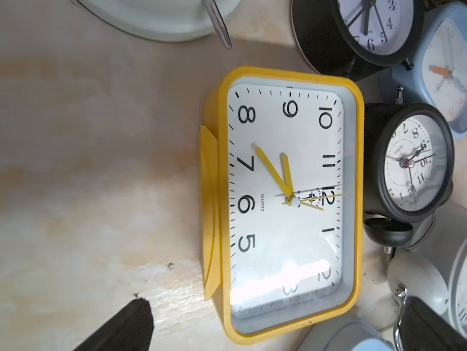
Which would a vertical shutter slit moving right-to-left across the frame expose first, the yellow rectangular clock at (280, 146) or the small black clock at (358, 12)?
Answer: the small black clock
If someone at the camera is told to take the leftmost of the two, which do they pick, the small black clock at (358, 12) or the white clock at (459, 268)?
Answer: the small black clock
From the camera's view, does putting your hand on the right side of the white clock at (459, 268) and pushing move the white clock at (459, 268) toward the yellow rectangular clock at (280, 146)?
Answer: yes
